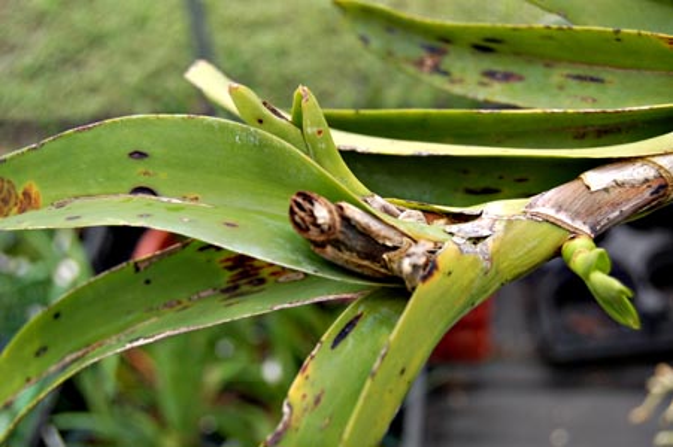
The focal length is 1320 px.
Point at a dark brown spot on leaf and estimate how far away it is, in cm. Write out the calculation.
Position in the image: (502, 76)
Opposite edges: (482, 73), (524, 78)
Apparent size = √((524 - 482)² + (78 - 73)²) = 42 px
True size ≈ 1.7 cm
Depth = focal length × true size / apparent size = 1320 × 1.7 / 42 = 53.4 cm
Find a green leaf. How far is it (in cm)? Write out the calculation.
Position in the image: (600, 279)
Opposite edges: (572, 239), (637, 328)
Apparent size = √((637 - 572)² + (328 - 239)²) = 110 px
True size ≈ 3.4 cm
Depth = focal length × true size / apparent size = 1320 × 3.4 / 110 = 40.8 cm
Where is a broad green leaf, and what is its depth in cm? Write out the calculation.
Position in the image: (470, 160)
Opposite edges: (188, 75), (663, 151)
Apparent size = √((663 - 188)² + (151 - 75)²) = 481 px
True size ≈ 17.8 cm
Depth = focal length × true size / apparent size = 1320 × 17.8 / 481 = 48.8 cm
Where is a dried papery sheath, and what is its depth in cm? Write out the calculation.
Position in the image: (358, 239)
Opposite edges: (290, 207), (424, 270)
Apparent size = √((424 - 290)² + (270 - 207)²) = 148 px
True size ≈ 4.7 cm
Depth = focal length × true size / apparent size = 1320 × 4.7 / 148 = 41.9 cm
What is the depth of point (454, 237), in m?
0.428
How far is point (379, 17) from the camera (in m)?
0.568
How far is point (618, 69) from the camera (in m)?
0.517
